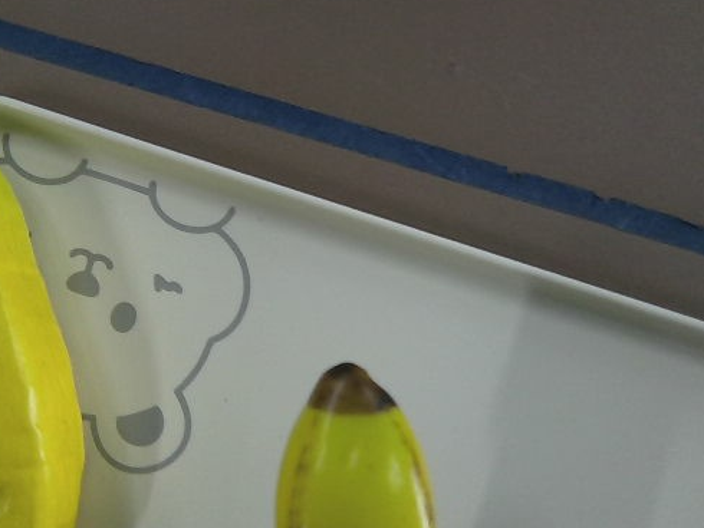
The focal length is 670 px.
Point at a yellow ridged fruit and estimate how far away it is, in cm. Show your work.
Position in the image: (355, 507)
Edges: (280, 474), (427, 474)
Size in the image = 427 − 280 = 147 px
Real size ≈ 2.9 cm
Depth = focal length × real size / size in the image = 670 × 2.9 / 147 = 13.2 cm
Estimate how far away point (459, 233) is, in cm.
23.2
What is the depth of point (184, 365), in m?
0.233
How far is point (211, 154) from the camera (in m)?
0.236
